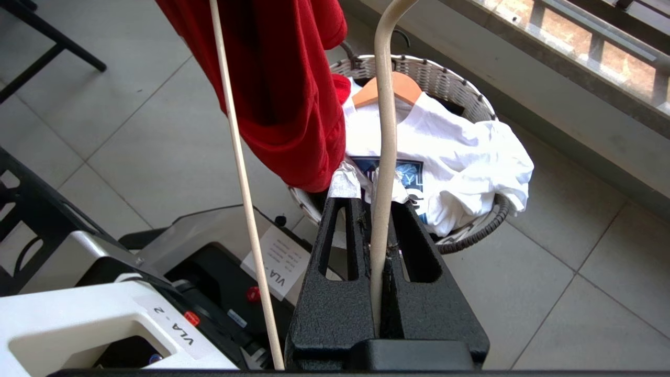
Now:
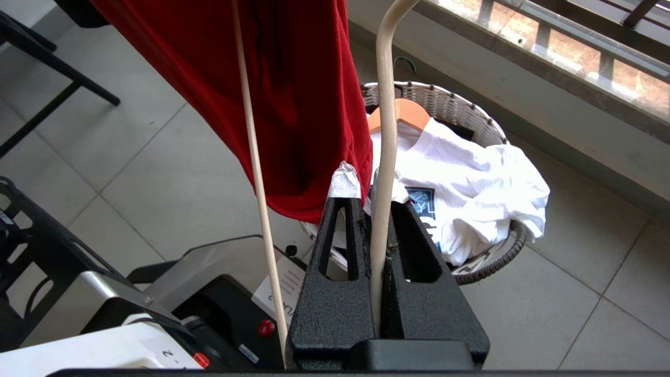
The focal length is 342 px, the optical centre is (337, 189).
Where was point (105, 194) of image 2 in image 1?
[92, 162]
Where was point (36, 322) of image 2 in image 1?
[27, 279]
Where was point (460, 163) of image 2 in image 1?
[449, 137]
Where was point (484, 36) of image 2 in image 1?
[479, 12]
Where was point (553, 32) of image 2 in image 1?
[547, 11]
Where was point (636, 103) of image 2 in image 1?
[622, 86]
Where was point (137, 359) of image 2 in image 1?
[129, 314]
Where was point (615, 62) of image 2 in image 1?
[605, 44]
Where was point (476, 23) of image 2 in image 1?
[472, 0]
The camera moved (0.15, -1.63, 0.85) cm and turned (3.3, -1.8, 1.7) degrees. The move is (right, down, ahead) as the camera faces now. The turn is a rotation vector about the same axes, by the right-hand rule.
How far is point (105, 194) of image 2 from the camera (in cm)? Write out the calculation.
Match in image 1: (92, 162)
Lens distortion: small
Without the rotation = (92, 162) rotated by (-3.3, 1.8, -1.7) degrees = (108, 189)
Disparity in y = 189 - 194 = -5 px, too small to triangulate
Depth ≈ 100.7 cm
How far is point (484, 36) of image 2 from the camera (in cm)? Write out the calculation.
Match in image 1: (479, 12)
Lens distortion: small
Without the rotation = (479, 12) rotated by (-3.3, 1.8, -1.7) degrees = (483, 30)
Disparity in y = 30 - 36 = -6 px, too small to triangulate
Depth ≈ 70.4 cm
